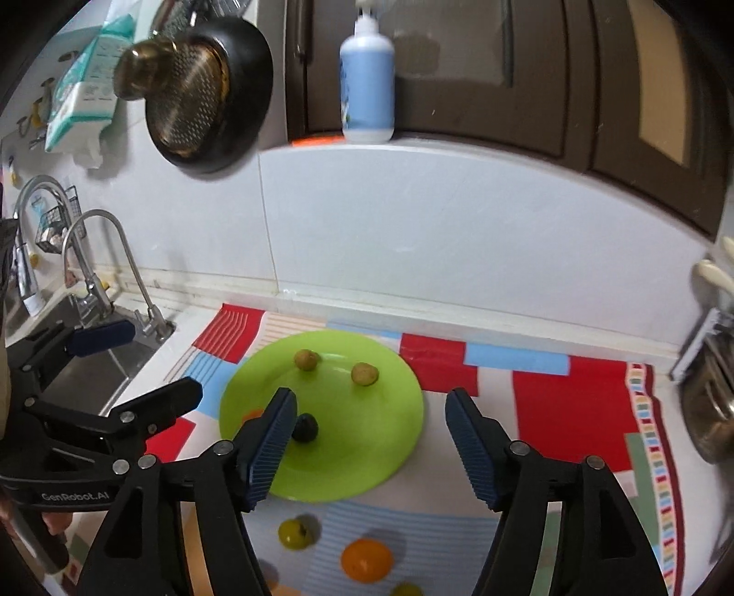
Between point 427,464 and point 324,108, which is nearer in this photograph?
point 427,464

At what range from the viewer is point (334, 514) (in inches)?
7.93

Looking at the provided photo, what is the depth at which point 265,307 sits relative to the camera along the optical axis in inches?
15.86

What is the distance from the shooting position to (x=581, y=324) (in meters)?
0.312

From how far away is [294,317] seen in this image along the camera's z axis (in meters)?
0.390

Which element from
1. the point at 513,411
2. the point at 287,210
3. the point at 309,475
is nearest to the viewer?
the point at 309,475

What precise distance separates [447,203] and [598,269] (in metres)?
0.209

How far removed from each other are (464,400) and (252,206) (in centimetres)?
34.0

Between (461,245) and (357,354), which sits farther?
(357,354)

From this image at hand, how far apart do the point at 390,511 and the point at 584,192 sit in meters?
0.372

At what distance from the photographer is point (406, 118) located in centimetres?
27.9

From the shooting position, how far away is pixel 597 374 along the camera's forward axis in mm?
300

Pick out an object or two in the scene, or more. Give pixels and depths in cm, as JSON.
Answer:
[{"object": "yellow-green fruit", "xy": [296, 533], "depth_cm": 16.7}, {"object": "green plate", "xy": [367, 449], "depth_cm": 24.7}, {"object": "dark plum", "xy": [305, 427], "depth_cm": 24.6}]

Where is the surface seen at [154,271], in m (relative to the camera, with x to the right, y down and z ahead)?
(-0.439, -0.090, 0.445)

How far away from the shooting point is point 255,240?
1.164 feet

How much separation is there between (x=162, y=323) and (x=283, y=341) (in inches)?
9.88

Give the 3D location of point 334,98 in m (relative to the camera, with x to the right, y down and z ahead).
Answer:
(-0.047, -0.272, 0.275)

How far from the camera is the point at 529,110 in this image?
23.0cm
